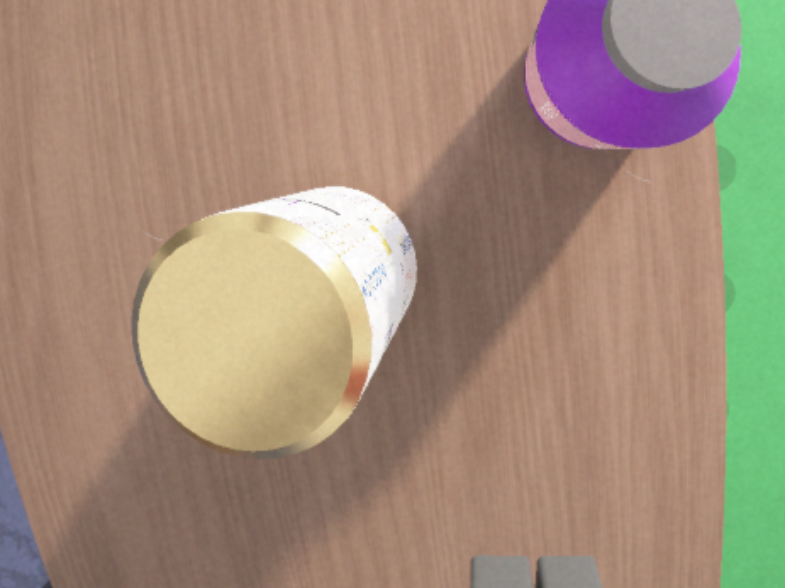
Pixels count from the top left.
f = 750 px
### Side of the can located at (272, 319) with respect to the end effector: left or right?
The answer is left.

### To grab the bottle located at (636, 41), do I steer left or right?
Right, that's it.

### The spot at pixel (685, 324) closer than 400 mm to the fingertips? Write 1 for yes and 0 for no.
1

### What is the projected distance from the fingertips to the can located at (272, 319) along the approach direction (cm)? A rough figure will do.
Still 8 cm.

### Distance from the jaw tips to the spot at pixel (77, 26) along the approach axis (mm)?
Estimated 202 mm.

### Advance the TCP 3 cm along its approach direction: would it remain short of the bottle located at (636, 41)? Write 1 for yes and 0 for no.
1

